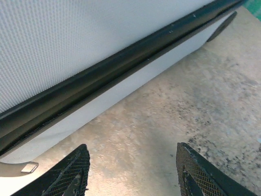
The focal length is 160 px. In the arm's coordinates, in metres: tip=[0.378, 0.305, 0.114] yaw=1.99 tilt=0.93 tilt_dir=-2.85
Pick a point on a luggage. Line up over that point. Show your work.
Luggage: at (61, 41)
Where the gripper would land: (118, 161)
Offset right in the picture ~ -0.039 m
Offset up in the picture ~ 0.043 m
Picture right, in the arm's axes = (cos(yaw), sin(yaw)) = (cos(1.99), sin(1.99)) = (-0.407, 0.913)
Picture up, in the arm's axes = (-sin(yaw), cos(yaw)) = (-0.913, -0.407)
Move = offset right * picture right + offset up * picture up = -0.039 * (-0.407, 0.913) + 0.043 * (-0.913, -0.407) = (-0.023, -0.053) m
Target = tip + move = (0.378, 0.305) + (-0.023, -0.053) = (0.355, 0.252) m
Length of the move = sqrt((-0.023)**2 + (-0.053)**2) = 0.058 m
Lined up before moving (within 0.02 m)? 0.058 >= 0.02, so no
